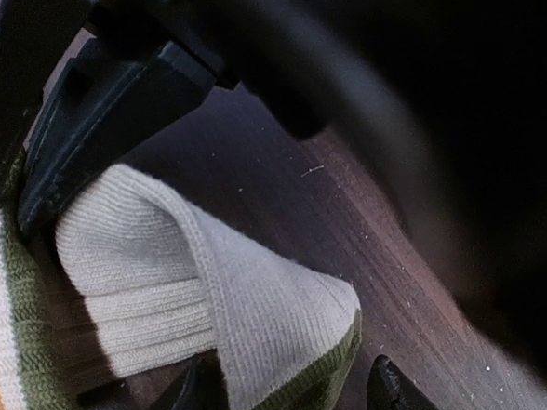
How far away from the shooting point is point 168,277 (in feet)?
0.334

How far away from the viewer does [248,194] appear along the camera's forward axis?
146 mm

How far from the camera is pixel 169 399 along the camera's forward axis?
6.3 centimetres

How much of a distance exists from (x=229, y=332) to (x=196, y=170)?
9.0 cm

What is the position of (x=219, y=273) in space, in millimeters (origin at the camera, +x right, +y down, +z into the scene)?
(-12, 16, 70)

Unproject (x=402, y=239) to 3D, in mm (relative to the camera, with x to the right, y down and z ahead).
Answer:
(73, 20, 168)

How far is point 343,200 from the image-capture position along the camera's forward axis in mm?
167

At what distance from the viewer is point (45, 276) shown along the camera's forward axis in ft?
0.278

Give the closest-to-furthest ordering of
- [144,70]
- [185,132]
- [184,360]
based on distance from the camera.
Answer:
1. [144,70]
2. [184,360]
3. [185,132]

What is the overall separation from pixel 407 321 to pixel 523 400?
129mm

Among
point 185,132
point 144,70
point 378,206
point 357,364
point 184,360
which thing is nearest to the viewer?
point 144,70

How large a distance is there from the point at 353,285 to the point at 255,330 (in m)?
0.081

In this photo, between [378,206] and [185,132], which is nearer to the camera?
[185,132]

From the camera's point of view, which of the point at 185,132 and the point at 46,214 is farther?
the point at 185,132

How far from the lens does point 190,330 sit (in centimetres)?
10.2

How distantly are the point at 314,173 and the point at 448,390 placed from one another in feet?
0.459

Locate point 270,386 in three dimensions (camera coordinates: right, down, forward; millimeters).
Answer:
(-1, 47, 73)

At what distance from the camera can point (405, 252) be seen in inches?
6.46

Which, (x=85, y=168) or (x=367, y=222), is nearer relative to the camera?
(x=85, y=168)

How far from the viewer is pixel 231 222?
135mm

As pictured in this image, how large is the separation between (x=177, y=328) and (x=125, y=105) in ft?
0.244

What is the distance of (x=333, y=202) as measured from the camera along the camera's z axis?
0.536 ft

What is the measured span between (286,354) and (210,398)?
0.084ft
